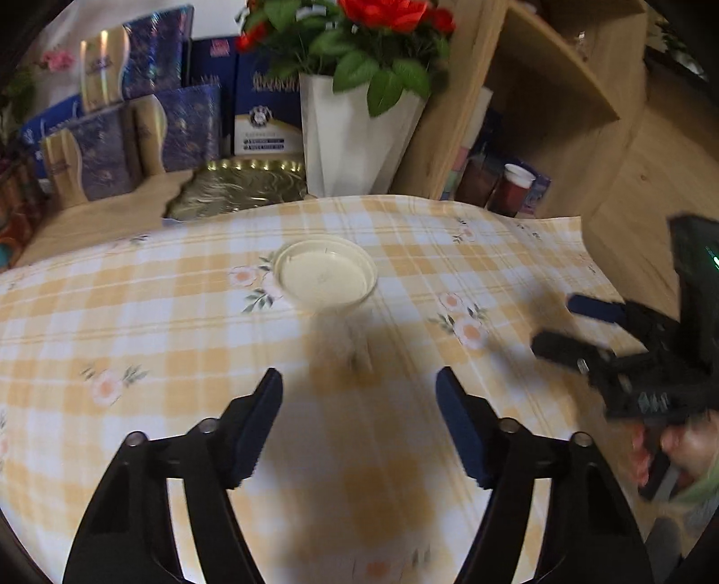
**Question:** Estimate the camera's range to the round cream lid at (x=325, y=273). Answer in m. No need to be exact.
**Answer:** 0.25

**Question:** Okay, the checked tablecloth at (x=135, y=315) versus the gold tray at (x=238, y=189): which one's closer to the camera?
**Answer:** checked tablecloth

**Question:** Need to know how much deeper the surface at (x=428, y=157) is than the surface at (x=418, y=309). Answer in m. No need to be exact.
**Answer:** 0.10

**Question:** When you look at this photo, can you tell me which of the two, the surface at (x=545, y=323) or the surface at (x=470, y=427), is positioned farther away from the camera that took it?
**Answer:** surface at (x=545, y=323)

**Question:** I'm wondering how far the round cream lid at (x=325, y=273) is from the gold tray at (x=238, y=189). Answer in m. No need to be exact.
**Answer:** 0.25

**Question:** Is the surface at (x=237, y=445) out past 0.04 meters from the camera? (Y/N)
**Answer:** Y

